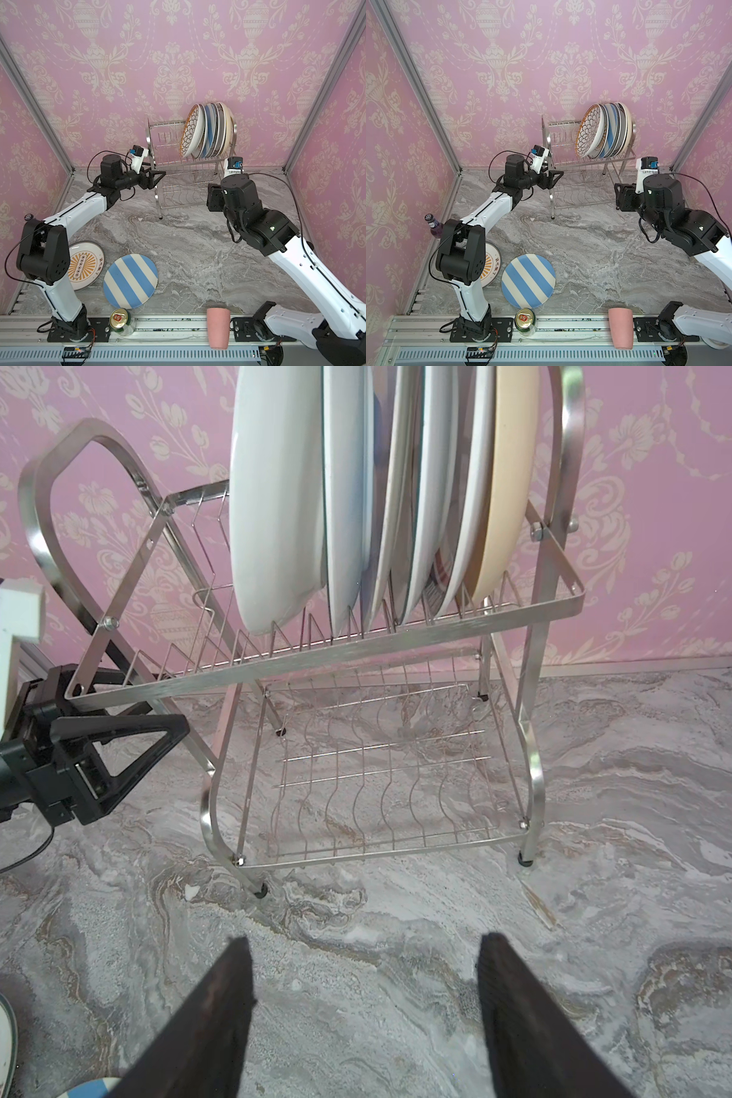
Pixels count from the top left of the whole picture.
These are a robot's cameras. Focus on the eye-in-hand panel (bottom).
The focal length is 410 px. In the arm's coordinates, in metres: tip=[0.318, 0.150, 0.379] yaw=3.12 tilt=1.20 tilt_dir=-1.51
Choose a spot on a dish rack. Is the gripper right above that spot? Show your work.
Dish rack: pixel (347, 645)
Where the gripper would land: (445, 1070)
Offset right in the image ≈ -0.013 m
Offset up in the image ≈ 0.152 m
Image right, in the arm's axes = (cos(yaw), sin(yaw)) = (cos(3.12), sin(3.12)) = (-1.000, 0.022)
Image up, in the arm's axes = (-sin(yaw), cos(yaw)) = (-0.022, -1.000)
Move = offset right * image right + offset up * image up = -0.013 * (-1.000, 0.022) + 0.152 * (-0.022, -1.000) = (0.010, -0.152) m
New position = tip + move = (0.318, 0.150) + (0.010, -0.152) = (0.328, -0.002) m
Distance to move = sqrt(0.010^2 + (-0.152)^2) = 0.152 m
Lined up (within 0.02 m)? 0.152 >= 0.02, so no
